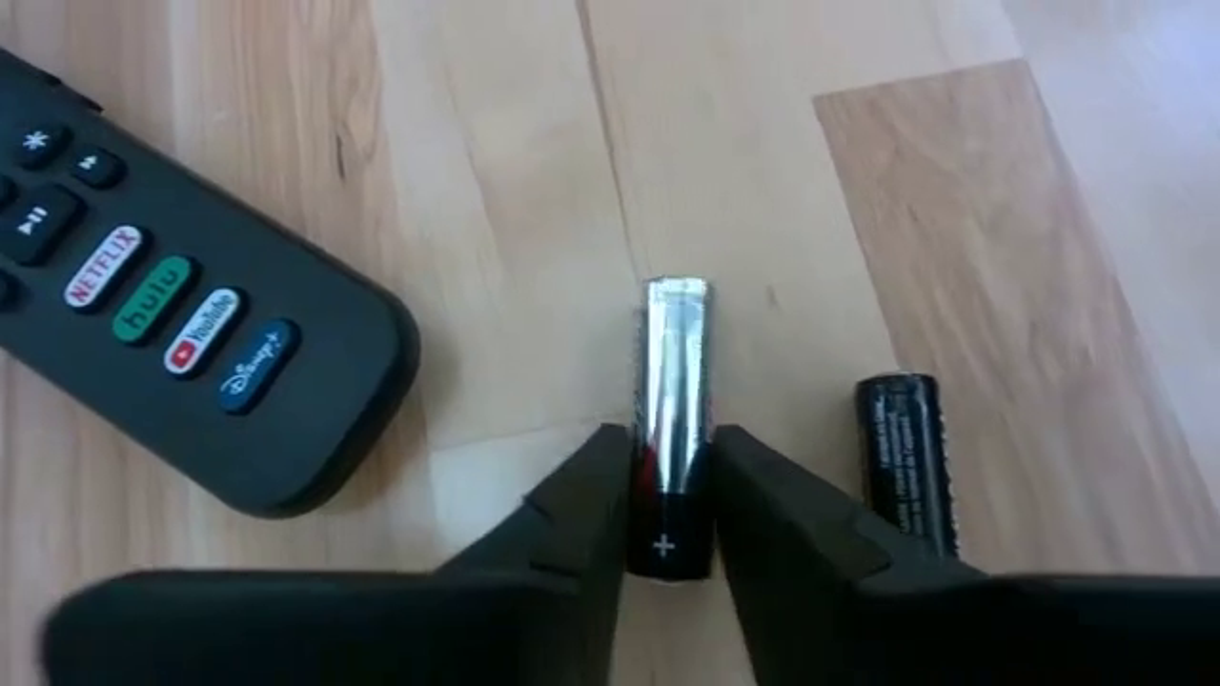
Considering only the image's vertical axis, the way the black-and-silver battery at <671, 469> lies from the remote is down.
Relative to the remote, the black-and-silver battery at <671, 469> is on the right in the image.
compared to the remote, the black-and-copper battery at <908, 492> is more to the right in this shot.
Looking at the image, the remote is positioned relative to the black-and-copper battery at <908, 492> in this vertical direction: up.
